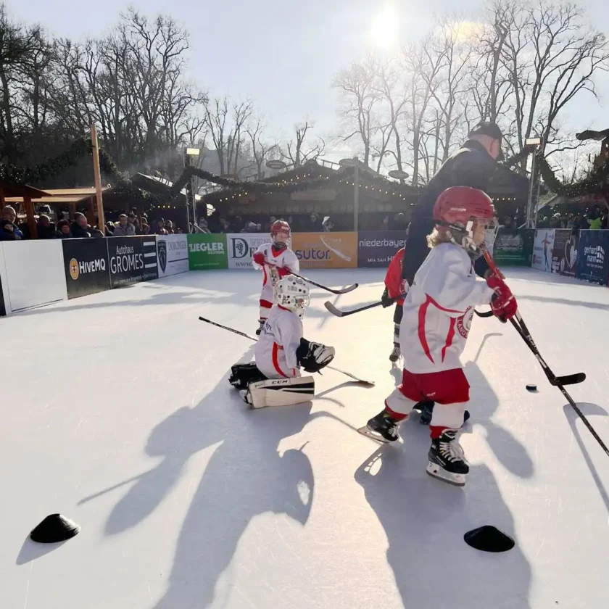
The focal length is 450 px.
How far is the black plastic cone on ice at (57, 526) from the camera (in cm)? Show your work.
Opposite edges: (29, 536), (79, 527)
True span ≈ 20.6 cm
Span in the image = √((79 − 29)² + (536 − 527)²) = 51 px
Distance from the camera = focal length × true span ÷ span in the image = 450 × 20.6 ÷ 51 = 181.8 cm
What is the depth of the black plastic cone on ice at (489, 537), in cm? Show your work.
Opposite edges: (463, 540), (514, 540)
True span ≈ 19.4 cm
Span in the image = 514 − 463 = 51 px
Distance from the camera = focal length × true span ÷ span in the image = 450 × 19.4 ÷ 51 = 171.2 cm
